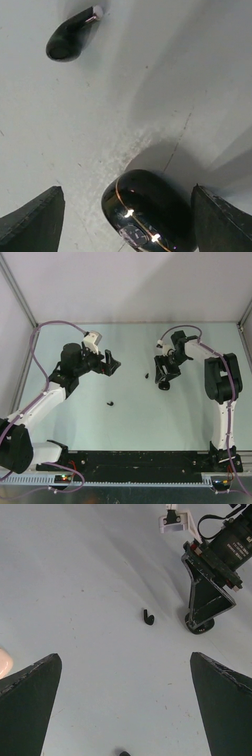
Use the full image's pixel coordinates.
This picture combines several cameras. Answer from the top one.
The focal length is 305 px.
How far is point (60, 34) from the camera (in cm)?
13.2
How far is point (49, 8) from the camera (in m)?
0.139
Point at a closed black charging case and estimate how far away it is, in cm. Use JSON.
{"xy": [150, 215], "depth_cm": 14.4}
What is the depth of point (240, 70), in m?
0.109
